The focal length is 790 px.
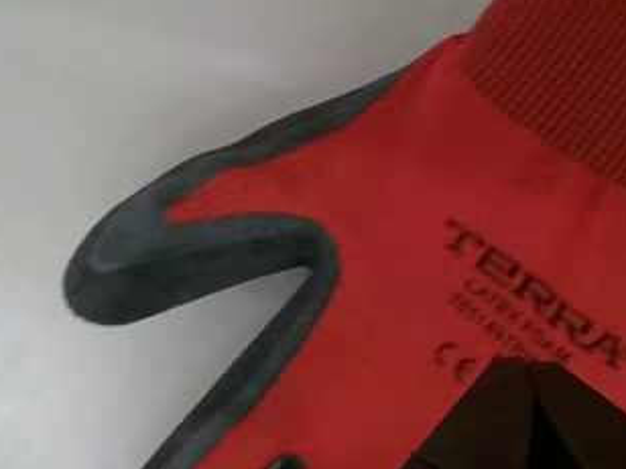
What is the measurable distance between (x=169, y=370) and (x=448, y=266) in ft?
0.314

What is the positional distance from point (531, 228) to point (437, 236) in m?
0.021

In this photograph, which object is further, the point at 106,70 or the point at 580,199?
the point at 106,70

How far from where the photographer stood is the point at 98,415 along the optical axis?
0.241m

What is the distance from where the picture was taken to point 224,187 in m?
0.186

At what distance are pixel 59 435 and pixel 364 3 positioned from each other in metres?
0.154

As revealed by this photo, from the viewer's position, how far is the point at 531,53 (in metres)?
0.155

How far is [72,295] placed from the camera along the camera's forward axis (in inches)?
7.80

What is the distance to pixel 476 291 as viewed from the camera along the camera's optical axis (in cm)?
16.6

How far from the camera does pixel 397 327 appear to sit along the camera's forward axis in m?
0.175

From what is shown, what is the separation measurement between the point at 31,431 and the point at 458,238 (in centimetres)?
15.4

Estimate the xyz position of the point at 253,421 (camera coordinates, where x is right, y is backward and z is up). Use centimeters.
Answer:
(-1.3, -18.9, -4.4)

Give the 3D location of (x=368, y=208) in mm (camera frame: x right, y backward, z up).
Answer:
(13, -176, 6)

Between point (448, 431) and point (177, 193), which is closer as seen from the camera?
point (448, 431)

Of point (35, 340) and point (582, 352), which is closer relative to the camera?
point (582, 352)

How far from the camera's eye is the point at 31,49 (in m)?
0.251

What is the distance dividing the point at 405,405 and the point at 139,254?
0.230 feet

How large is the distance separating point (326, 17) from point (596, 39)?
0.077 m

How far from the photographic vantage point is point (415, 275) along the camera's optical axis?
0.565ft

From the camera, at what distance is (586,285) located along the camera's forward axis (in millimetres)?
154

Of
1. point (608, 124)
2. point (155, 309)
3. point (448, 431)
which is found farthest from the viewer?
point (155, 309)

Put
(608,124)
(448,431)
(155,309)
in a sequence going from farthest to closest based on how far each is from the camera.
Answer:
(155,309)
(608,124)
(448,431)

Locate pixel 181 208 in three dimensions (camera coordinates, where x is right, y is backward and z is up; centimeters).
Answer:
(-2.9, -18.8, 0.6)
